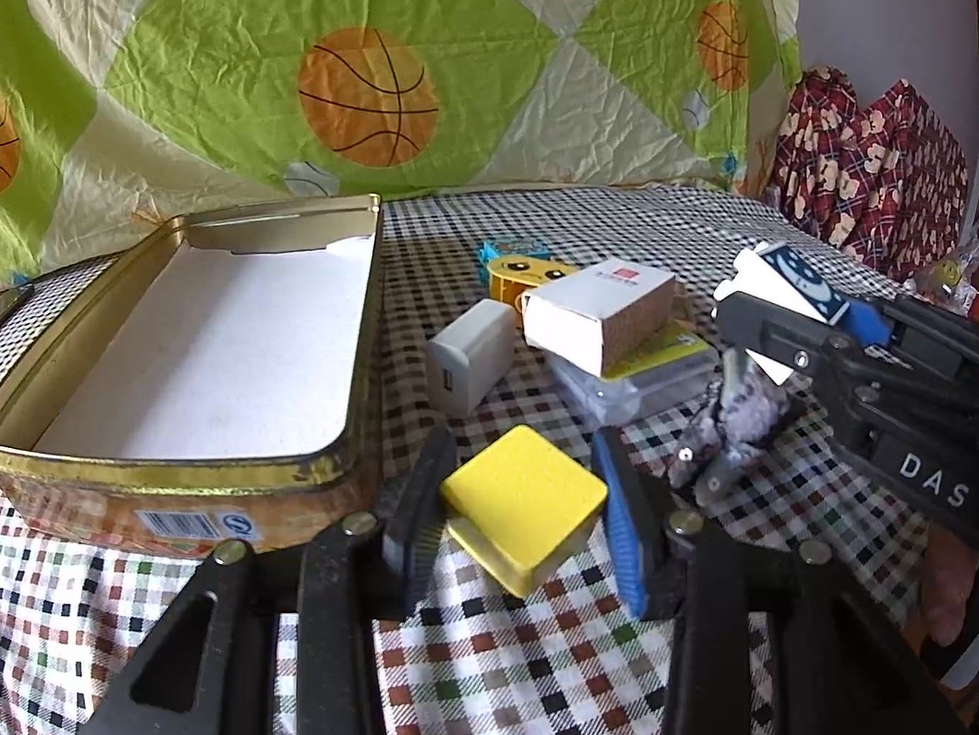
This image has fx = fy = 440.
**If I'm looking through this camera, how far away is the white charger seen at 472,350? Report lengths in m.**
Approximately 0.178m.

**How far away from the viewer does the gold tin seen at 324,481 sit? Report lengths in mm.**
Approximately 103mm.

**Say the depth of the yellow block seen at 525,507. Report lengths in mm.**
Approximately 90mm.

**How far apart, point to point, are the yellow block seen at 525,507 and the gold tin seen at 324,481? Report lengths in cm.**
Approximately 5.4cm.

